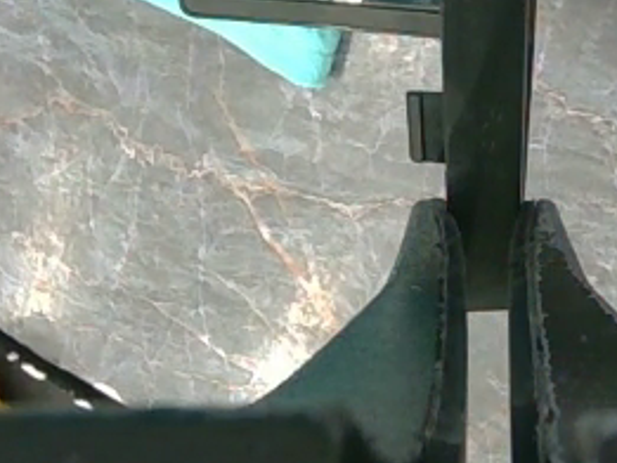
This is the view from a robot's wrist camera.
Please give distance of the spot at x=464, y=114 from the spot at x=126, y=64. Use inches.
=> About 7.1 inches
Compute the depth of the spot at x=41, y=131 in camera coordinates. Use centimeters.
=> About 31.3 centimeters
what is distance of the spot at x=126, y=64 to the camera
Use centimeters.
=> About 28.7 centimeters
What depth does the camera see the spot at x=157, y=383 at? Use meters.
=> About 0.334 meters
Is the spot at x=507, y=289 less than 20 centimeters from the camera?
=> Yes
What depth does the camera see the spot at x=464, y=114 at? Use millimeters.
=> About 122 millimeters
